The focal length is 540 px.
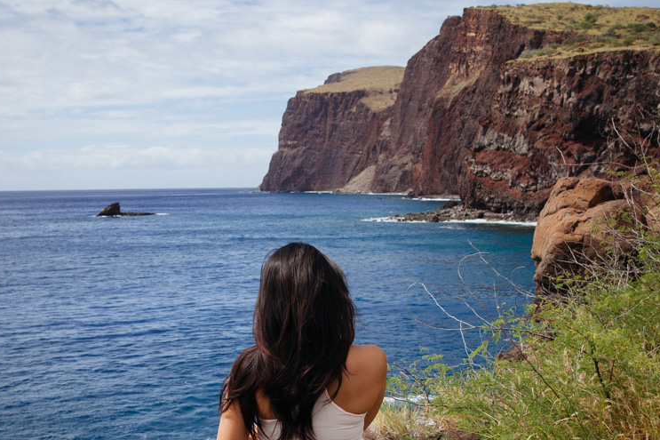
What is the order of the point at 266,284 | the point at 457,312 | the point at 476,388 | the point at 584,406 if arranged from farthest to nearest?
the point at 457,312 → the point at 476,388 → the point at 584,406 → the point at 266,284

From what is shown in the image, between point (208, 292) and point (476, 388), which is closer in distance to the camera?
point (476, 388)

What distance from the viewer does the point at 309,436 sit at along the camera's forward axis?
2058 mm

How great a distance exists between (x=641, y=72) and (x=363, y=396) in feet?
168

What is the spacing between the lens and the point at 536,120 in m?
51.0

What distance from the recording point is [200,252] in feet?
143

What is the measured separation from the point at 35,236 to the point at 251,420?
65.5 metres

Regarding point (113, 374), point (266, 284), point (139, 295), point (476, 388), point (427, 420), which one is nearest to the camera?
point (266, 284)

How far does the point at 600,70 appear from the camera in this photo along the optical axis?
1837 inches

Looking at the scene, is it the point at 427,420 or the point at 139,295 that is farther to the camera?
the point at 139,295

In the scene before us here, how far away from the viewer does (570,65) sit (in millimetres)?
47978

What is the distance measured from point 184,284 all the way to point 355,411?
1135 inches

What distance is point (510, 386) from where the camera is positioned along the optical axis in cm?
424

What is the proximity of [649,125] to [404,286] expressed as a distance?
32941mm

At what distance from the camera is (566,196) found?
10.5 metres

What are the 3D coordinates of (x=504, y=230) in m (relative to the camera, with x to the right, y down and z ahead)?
(14.71, 0.89, 46.51)

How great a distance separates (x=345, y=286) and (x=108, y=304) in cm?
2502

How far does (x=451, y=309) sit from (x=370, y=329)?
10.3ft

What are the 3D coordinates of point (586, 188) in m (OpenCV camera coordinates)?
(4.81, -0.60, 10.34)

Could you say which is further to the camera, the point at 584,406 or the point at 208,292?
the point at 208,292

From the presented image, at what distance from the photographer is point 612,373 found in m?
3.82

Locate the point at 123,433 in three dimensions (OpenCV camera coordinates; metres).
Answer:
(-4.42, 4.54, 11.58)

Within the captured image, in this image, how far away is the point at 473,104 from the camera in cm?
7368
